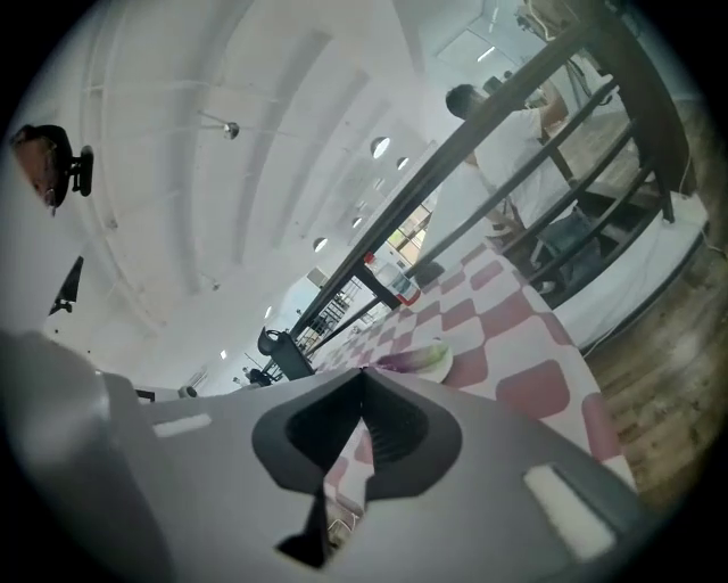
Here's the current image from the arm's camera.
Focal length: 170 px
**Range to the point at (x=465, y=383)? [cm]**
I'd estimate 22.2 centimeters.

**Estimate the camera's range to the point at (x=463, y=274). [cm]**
I'd estimate 44.3 centimeters.

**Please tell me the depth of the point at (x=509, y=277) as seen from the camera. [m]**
Approximately 0.285 meters.

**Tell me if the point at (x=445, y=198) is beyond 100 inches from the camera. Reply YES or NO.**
NO

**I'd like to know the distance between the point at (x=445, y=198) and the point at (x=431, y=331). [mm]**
Estimated: 1834 millimeters.

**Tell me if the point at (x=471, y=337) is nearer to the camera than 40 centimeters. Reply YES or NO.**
YES

